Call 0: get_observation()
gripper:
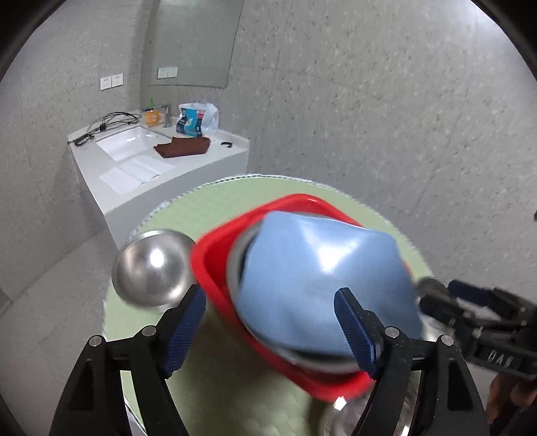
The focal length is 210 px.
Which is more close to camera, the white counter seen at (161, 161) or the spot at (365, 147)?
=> The spot at (365, 147).
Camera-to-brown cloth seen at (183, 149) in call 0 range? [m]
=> 0.672 metres.
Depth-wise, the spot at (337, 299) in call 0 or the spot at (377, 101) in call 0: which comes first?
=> The spot at (337, 299) in call 0.
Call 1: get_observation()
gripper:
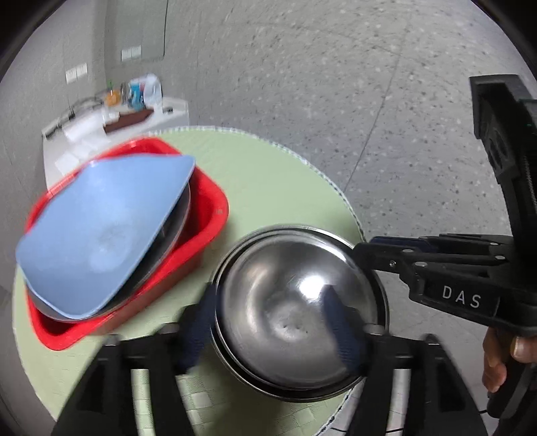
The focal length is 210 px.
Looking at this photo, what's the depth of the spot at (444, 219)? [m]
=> 0.343 metres.
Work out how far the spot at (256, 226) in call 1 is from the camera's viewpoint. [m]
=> 0.279 metres.
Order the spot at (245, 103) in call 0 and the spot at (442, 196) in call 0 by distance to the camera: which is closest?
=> The spot at (442, 196) in call 0.
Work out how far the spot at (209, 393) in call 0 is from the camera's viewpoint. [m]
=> 0.176 metres.
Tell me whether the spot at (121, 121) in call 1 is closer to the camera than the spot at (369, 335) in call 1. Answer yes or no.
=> No.
